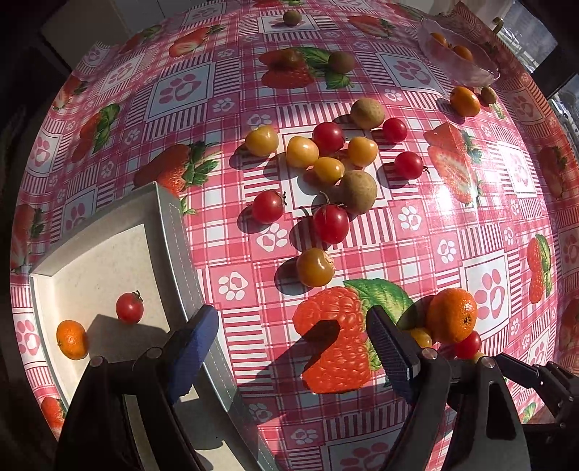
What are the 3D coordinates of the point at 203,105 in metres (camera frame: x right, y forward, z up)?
(-0.079, 0.161, 0.128)

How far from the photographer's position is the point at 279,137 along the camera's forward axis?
15.4 cm

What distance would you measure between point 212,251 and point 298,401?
119 mm

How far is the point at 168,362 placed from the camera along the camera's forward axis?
0.208 ft

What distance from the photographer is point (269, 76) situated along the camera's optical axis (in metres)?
0.165

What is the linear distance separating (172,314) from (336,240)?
0.394 feet

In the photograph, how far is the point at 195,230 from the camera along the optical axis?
0.146m

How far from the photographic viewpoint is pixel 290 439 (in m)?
0.123

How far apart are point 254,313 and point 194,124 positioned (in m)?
0.160

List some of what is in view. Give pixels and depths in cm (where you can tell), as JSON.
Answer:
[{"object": "white tray", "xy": [174, 232], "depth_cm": 12.1}, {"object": "clear glass bowl", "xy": [481, 72]}, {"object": "cherry tomato", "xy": [129, 307], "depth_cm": 11.8}, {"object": "mandarin", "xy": [71, 338]}]

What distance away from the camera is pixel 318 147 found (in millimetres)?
141

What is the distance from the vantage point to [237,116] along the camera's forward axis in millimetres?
158

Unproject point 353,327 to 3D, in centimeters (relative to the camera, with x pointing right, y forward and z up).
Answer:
(4.0, 13.5, -5.2)

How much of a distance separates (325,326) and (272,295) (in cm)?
4.0

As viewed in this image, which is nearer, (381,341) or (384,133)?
(381,341)

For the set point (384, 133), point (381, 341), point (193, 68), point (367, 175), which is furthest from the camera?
point (193, 68)

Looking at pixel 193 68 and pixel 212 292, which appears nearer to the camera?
pixel 212 292

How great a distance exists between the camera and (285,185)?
149 mm
